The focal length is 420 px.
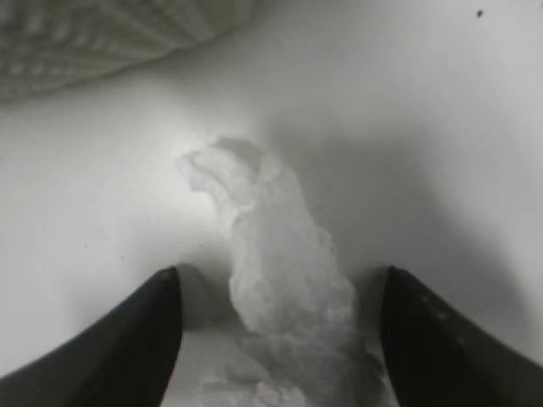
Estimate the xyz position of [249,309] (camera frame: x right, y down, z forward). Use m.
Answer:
(-0.006, 0.031, 0.109)

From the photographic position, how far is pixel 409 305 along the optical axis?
3.90 inches

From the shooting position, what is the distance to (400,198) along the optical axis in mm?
118

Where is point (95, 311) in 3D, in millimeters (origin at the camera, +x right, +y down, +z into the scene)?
(-51, 35, 121)

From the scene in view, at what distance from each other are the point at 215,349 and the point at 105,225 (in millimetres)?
48

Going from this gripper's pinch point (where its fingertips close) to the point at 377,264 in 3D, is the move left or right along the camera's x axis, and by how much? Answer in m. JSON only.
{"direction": "right", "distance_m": 0.028}

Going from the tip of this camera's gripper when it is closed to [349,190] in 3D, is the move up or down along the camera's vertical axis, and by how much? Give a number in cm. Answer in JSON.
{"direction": "up", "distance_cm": 3.3}

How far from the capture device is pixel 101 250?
11.8cm

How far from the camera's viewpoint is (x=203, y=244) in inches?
4.61

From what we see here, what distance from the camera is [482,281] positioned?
0.121m

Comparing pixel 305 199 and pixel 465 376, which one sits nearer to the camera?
pixel 465 376

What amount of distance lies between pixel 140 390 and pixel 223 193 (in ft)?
0.165

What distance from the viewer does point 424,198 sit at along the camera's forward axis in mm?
118

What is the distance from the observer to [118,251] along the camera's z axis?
0.388 feet

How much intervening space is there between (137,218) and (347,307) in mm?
63

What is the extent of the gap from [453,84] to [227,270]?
0.080 metres

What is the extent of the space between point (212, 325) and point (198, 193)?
0.129 ft

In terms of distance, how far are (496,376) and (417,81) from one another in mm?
74

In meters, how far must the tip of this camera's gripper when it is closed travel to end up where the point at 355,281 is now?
0.023

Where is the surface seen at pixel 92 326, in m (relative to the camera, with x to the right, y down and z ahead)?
(-0.038, 0.028, 0.087)

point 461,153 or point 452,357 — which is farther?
point 461,153

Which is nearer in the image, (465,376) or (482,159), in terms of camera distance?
(465,376)

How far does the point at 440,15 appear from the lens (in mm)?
110

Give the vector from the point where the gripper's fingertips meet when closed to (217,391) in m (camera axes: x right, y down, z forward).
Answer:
(-0.019, 0.026, 0.003)

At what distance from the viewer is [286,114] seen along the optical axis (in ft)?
0.377
